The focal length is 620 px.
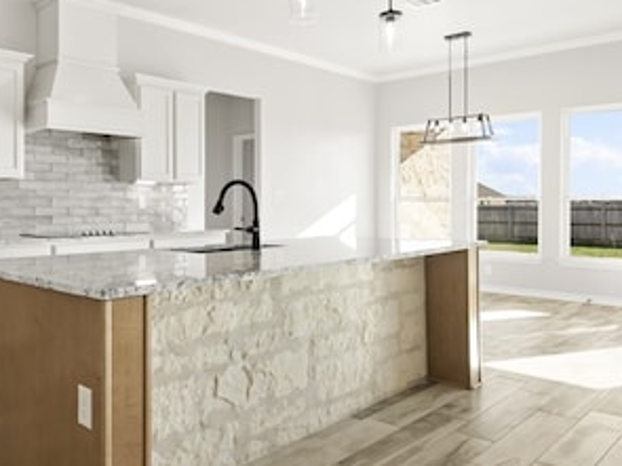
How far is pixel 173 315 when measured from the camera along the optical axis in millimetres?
2237

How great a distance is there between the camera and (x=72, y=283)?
5.58 feet

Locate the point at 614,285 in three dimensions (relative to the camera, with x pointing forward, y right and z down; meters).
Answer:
(6.98, 3.09, 0.54)

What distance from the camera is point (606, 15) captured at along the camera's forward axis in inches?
248

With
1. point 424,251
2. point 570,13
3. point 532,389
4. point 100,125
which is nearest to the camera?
point 424,251

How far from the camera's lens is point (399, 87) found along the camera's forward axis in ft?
27.5

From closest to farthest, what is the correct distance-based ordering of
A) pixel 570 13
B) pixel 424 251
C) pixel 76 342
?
1. pixel 76 342
2. pixel 424 251
3. pixel 570 13

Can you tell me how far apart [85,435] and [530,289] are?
21.6ft

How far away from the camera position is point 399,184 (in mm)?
8578

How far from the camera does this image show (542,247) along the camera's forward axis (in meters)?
7.42

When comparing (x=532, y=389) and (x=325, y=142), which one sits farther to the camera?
(x=325, y=142)

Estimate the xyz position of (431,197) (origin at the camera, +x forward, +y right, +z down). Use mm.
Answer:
(8323, 1502, -476)

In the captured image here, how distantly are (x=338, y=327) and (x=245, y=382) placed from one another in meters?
0.72

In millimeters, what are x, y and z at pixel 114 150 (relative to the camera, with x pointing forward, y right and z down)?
(5123, -1708, -713)

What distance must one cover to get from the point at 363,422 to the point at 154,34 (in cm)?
405

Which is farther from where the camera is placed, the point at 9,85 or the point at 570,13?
the point at 570,13

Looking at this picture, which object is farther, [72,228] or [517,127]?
[517,127]

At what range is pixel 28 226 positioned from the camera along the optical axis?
450cm

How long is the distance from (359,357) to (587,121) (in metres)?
5.09

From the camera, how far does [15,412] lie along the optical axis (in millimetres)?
2055

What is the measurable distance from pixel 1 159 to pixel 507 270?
19.1ft

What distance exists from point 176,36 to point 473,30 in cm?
303

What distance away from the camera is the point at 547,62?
7.32 m
